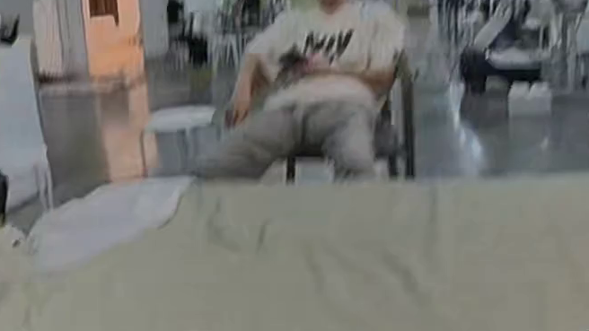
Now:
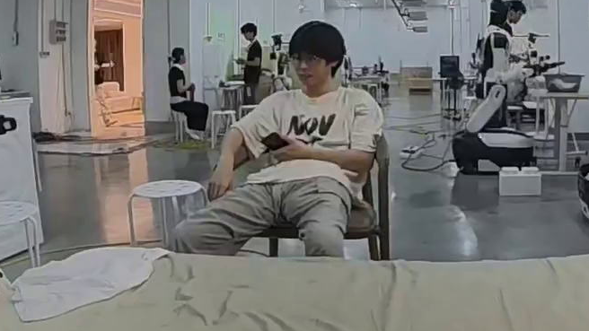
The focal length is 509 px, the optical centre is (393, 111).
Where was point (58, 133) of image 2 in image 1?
[56, 74]
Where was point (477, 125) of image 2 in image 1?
[484, 43]
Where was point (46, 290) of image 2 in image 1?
[67, 234]
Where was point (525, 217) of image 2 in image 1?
[537, 136]
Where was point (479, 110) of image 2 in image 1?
[487, 28]
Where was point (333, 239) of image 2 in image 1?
[364, 159]
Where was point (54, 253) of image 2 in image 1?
[65, 195]
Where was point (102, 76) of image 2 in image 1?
[97, 13]
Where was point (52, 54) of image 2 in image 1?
out of view
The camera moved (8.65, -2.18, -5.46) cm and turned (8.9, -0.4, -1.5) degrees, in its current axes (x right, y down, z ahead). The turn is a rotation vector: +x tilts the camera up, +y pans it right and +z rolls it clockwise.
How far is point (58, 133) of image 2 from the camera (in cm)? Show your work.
Match in image 1: (56, 74)
Lens distortion: too large to triangulate
Depth by eye ≈ 656.1 cm
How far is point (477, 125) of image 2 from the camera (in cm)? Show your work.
Match in image 1: (484, 43)
Lens distortion: small
With the camera's turn undone = (484, 43) rotated by (-8.9, 0.4, 1.5) degrees = (488, 125)
Parallax in x = 488 − 477 = 11 px
Pixels from centre = 488 − 393 = 95 px
Depth = (focal length × move right − pixels from centre × move ahead) / parallax = (509 × 8.65 − 95 × (-5.46)) / 11 = (4402.85 − (-518.7)) / 11 = 4921.55 / 11 = 447.4 cm
